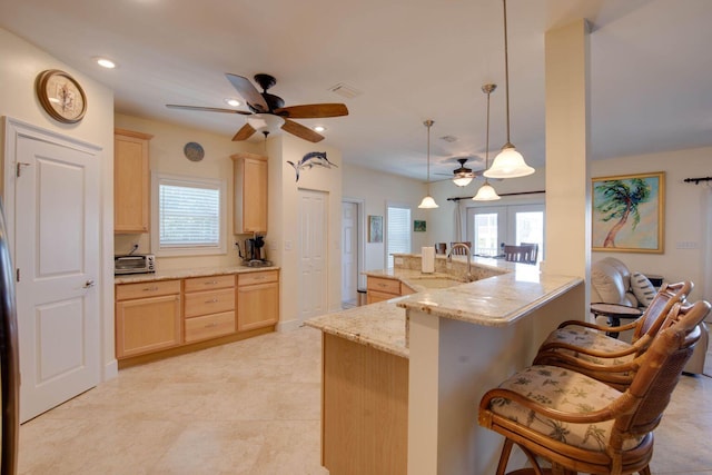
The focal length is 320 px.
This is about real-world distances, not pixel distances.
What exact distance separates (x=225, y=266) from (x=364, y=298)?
1936 mm

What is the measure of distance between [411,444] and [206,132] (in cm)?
423

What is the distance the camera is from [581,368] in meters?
1.51

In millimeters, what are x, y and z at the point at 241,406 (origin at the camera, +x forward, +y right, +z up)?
(2465, -884, -1312)

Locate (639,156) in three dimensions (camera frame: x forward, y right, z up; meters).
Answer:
(5.16, 4.60, 1.32)

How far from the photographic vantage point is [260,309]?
4105 mm

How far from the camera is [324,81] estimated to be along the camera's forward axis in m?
2.78

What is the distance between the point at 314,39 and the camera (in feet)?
7.17

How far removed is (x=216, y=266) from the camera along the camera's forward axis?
423 centimetres

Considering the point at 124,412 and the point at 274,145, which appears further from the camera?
the point at 274,145

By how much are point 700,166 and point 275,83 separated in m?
6.11

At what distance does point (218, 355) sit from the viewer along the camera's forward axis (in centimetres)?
352

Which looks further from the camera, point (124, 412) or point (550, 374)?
point (124, 412)

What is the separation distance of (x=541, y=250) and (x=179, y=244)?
6153mm

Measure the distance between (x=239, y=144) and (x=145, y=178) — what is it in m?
1.43

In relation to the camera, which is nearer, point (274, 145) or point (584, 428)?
point (584, 428)

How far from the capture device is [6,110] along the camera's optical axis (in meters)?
2.14

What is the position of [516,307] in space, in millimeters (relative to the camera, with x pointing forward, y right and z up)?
(1071, 542, -236)

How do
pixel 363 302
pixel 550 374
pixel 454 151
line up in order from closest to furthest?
pixel 550 374
pixel 363 302
pixel 454 151

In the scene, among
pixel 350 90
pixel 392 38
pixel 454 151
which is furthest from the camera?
pixel 454 151

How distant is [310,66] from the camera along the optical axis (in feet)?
8.29

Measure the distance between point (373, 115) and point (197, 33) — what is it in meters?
1.89

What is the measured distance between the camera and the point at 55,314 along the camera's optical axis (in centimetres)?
245
